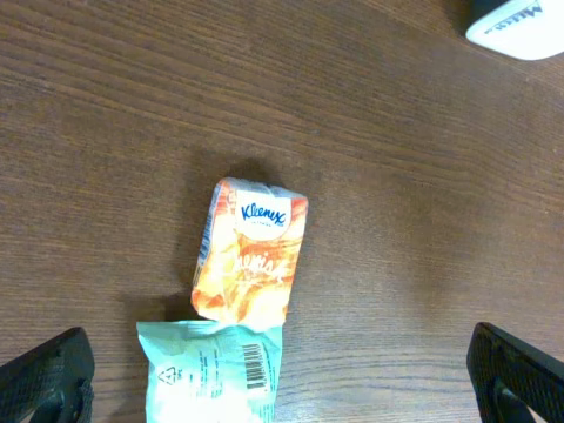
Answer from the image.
Operator: Verify: pixel (319,131) has smaller depth from the camera than pixel (502,201). Format: JSON
Robot: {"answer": true}
Operator: Camera-to-pixel (563,59) range (centimeters)? Format: JSON
Robot: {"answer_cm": 33.1}
Operator: So how far away from us is pixel (353,347) in this picture (centimeters)? Format: JSON
Robot: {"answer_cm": 27.4}
